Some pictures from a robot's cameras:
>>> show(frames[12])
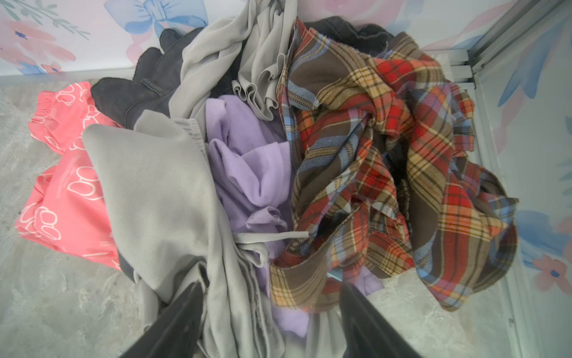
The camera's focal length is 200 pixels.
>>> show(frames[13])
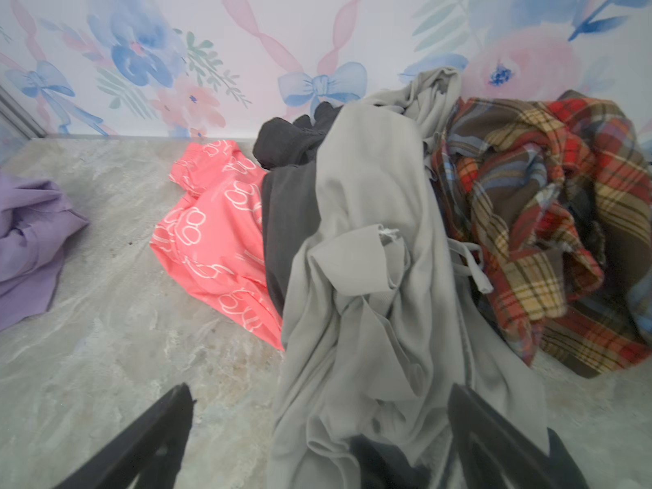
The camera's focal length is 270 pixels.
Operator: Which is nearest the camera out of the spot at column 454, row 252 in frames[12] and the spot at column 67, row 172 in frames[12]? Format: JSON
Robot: {"result": "spot at column 454, row 252 in frames[12]"}
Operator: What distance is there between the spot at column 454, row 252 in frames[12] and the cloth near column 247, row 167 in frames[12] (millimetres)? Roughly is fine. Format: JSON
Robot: {"result_mm": 193}
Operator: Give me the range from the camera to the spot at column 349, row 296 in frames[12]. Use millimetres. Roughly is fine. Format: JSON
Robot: {"result_mm": 84}
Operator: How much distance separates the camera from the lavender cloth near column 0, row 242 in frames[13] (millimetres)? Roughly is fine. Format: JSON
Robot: {"result_mm": 356}
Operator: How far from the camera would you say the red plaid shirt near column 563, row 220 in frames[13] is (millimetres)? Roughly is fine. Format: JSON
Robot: {"result_mm": 225}
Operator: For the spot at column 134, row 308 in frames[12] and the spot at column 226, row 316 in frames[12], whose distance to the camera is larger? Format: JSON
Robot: {"result": "spot at column 134, row 308 in frames[12]"}
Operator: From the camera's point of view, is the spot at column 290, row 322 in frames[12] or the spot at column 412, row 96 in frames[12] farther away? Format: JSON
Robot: {"result": "spot at column 412, row 96 in frames[12]"}
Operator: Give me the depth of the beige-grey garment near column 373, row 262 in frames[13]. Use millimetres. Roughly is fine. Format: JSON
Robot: {"result_mm": 168}
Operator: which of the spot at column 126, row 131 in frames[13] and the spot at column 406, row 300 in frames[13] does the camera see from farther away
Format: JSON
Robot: {"result": "spot at column 126, row 131 in frames[13]"}
